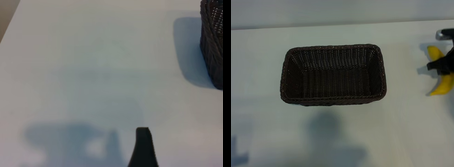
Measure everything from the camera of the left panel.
Operator: Do you think the spot at pixel (77, 73) or the basket at (212, 41) is closer to the camera? Answer in a sentence.
Robot: Depth-wise, of the spot at pixel (77, 73) and the basket at (212, 41), the nearer is the basket at (212, 41).
Operator: Do you think the spot at pixel (107, 147) or the spot at pixel (111, 49) is closer to the camera? Answer in a sentence.
Robot: Depth-wise, of the spot at pixel (107, 147) and the spot at pixel (111, 49), the nearer is the spot at pixel (107, 147).
Operator: Do you think the spot at pixel (90, 61) or the spot at pixel (189, 160) is closer to the camera? Answer in a sentence.
Robot: Depth-wise, of the spot at pixel (90, 61) and the spot at pixel (189, 160), the nearer is the spot at pixel (189, 160).
Operator: Do you think the spot at pixel (133, 53) or the spot at pixel (125, 105) is closer to the camera? Answer in a sentence.
Robot: Depth-wise, of the spot at pixel (133, 53) and the spot at pixel (125, 105), the nearer is the spot at pixel (125, 105).
